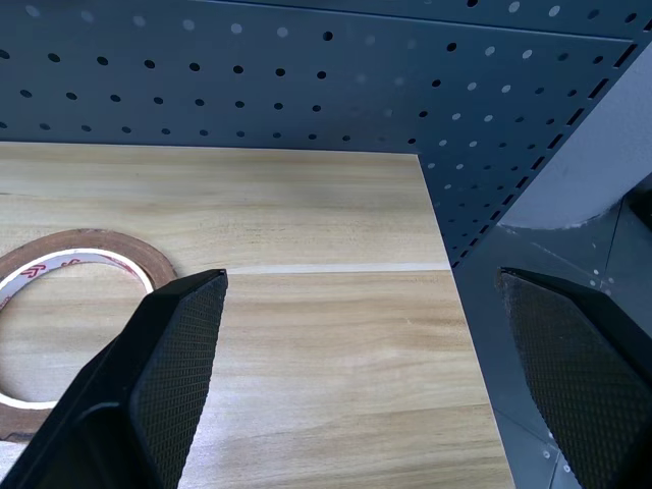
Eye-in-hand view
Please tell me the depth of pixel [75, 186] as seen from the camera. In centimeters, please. The camera is 24.5 cm from pixel [75, 186].
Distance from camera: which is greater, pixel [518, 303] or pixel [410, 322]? That would be pixel [410, 322].
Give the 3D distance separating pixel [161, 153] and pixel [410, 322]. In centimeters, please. approx 19.7 cm
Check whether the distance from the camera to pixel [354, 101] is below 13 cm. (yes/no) no
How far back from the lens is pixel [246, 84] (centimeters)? Looks like 24.9 cm.
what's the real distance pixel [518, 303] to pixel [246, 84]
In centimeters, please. Approximately 21.3 cm.
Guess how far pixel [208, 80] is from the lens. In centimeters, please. About 24.5 cm.
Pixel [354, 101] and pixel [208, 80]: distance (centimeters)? Roughly 9.4 cm in a straight line.
